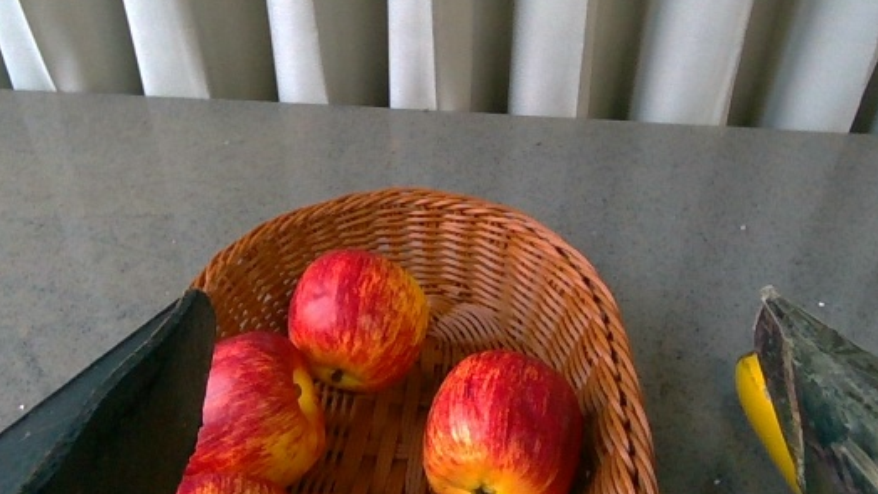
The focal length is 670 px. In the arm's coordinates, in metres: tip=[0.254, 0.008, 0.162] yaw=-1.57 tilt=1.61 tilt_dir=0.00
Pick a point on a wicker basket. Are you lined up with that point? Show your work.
Wicker basket: at (622, 350)
Where the gripper would land if lowered vertically: below the picture
Error right in the picture: about 0.092 m
Error up in the picture: about 0.158 m
Picture right, in the arm's axes = (cos(yaw), sin(yaw)) = (cos(-1.57), sin(-1.57)) = (0.001, -1.000)
Picture up, in the arm's axes = (-sin(yaw), cos(yaw)) = (1.000, 0.001)
Move = error right * picture right + error up * picture up = 0.092 * (0.001, -1.000) + 0.158 * (1.000, 0.001) = (0.158, -0.092) m
Goal = tip + move = (0.254, 0.008) + (0.158, -0.092) = (0.412, -0.084) m
Distance to move = sqrt(0.158^2 + (-0.092)^2) = 0.183 m
Lined up (within 0.02 m)? 0.183 >= 0.02, so no
